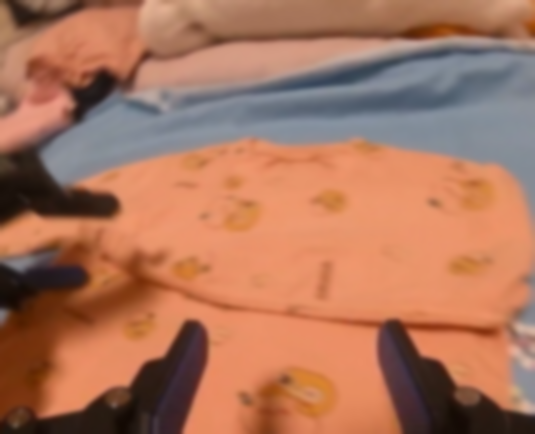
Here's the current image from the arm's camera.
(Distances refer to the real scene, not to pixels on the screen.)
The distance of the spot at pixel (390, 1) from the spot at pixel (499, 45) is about 5.8 in.
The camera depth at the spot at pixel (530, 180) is 9.5 in.
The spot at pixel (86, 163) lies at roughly 17.5 in from the camera.
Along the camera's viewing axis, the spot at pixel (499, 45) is 12.5 in out.
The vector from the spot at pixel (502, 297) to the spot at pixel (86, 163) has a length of 18.9 in.
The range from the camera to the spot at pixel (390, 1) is 15.0 in.
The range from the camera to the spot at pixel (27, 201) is 5.7 in.
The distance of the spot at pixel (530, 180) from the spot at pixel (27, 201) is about 13.5 in.
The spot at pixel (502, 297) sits 6.3 in from the camera.
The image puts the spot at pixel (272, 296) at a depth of 7.9 in.
